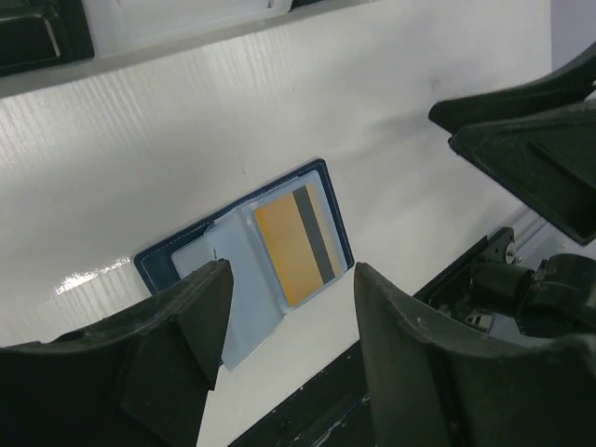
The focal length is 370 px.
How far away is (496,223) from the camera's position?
483 mm

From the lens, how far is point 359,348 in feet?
1.18

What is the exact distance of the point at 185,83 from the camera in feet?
0.74

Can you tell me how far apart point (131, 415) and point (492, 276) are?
442 mm

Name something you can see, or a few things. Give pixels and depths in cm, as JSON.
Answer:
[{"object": "gold card", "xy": [291, 244], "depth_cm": 28.1}, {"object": "holder", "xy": [168, 256], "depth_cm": 23.4}]

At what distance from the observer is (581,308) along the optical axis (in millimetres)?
341

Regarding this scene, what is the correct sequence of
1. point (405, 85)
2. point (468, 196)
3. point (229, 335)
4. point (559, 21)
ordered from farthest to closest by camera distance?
point (559, 21) > point (468, 196) > point (405, 85) > point (229, 335)

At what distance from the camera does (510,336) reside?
0.54m

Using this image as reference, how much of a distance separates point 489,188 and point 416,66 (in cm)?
19.8

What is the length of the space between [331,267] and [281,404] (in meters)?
0.13

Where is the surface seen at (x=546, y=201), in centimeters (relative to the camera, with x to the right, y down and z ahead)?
(12.3, -1.3, 18.2)

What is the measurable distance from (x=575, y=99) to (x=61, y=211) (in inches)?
12.66

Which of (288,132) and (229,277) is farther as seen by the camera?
(288,132)

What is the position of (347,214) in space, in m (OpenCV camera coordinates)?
(0.040, -0.011, 0.323)

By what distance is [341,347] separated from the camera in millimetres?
345

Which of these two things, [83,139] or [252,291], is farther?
[252,291]

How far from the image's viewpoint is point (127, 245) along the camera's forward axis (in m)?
0.22

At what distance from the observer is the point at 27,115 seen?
0.18 meters
